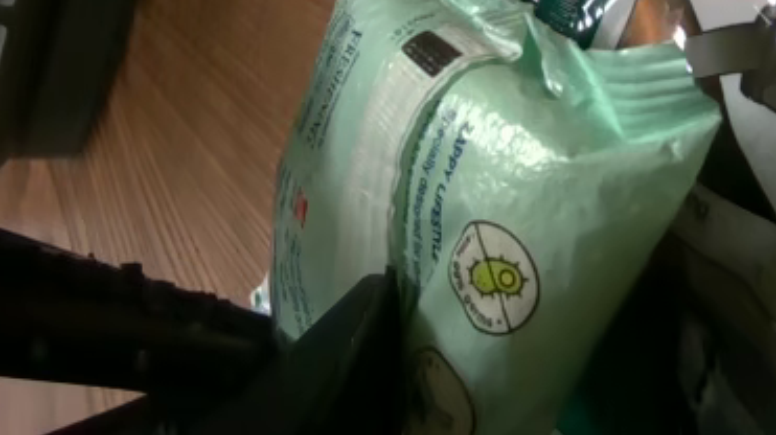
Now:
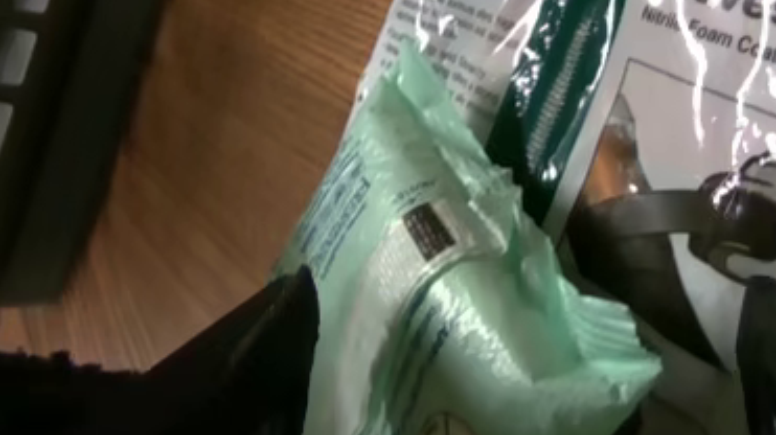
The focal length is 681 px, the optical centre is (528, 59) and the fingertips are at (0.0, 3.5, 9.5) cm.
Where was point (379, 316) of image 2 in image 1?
[383, 155]
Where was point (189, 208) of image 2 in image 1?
[206, 64]
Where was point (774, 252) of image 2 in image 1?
out of view
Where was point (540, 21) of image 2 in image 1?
out of view
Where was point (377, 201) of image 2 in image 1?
[372, 45]
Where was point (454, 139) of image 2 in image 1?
out of view
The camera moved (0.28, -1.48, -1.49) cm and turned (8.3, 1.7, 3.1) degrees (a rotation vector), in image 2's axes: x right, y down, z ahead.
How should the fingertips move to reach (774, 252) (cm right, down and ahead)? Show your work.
In image 1: out of view, so can't triangulate
Estimated depth: about 9.2 cm
Right of the camera = (x - centre x) * depth / focal length = (774 - 528) * 9.2 / 681 = 3.3 cm
Down from the camera = (y - centre y) * depth / focal length = (252 - 59) * 9.2 / 681 = 2.6 cm
Offset = (right, down, depth) - fingertips = (3.3, 2.6, 9.2) - (0.0, 3.5, 9.5) = (3.3, -0.9, -0.3) cm
Between the fingers? maybe
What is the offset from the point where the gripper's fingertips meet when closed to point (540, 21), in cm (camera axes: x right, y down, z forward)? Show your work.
In image 1: out of view, so can't triangulate
Estimated depth: about 13.4 cm
Right of the camera = (x - centre x) * depth / focal length = (540 - 528) * 13.4 / 681 = 0.2 cm
Down from the camera = (y - centre y) * depth / focal length = (21 - 59) * 13.4 / 681 = -0.7 cm
Offset = (right, down, depth) - fingertips = (0.2, -0.7, 13.4) - (0.0, 3.5, 9.5) = (0.2, -4.2, 3.9) cm
Between the fingers? no
